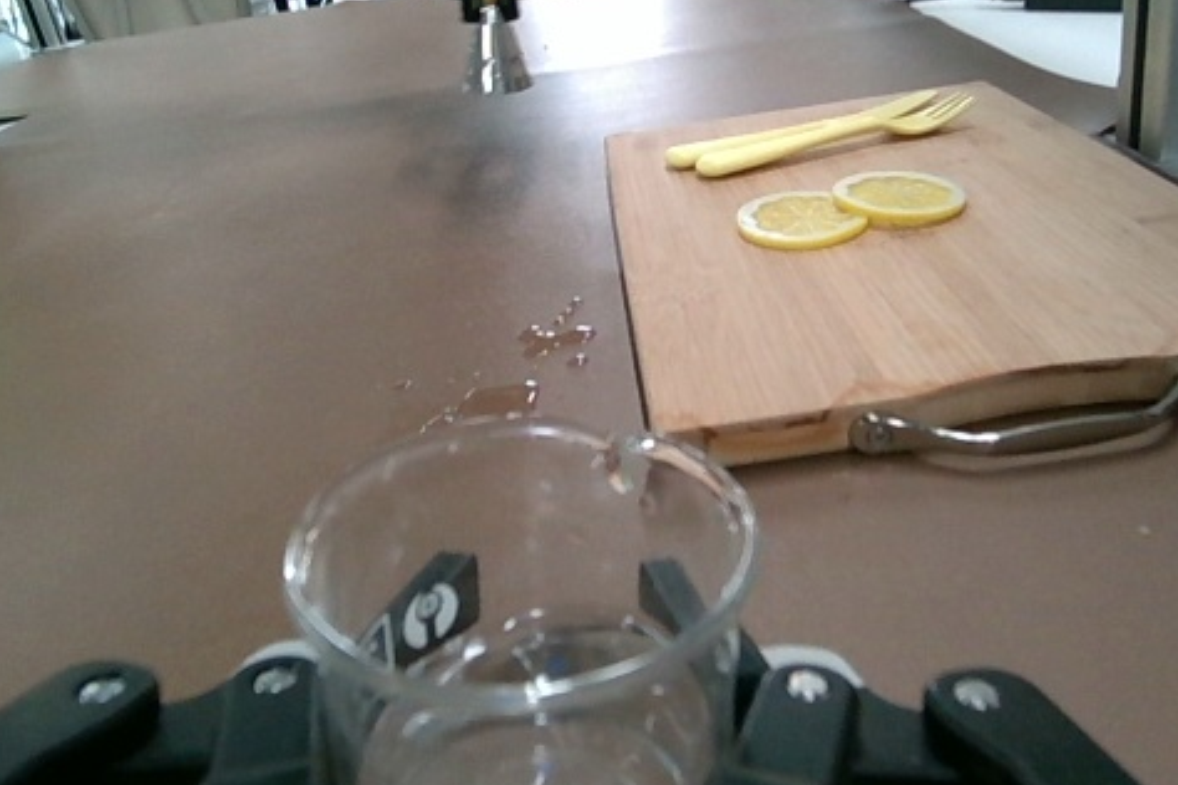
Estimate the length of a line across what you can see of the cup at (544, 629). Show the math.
Physical size: about 5.1 cm
Endpoints: (301, 629), (736, 629)
Apparent size = 736 - 301 = 435 px
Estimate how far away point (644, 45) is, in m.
0.907
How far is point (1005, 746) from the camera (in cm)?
10.2
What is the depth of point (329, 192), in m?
0.625
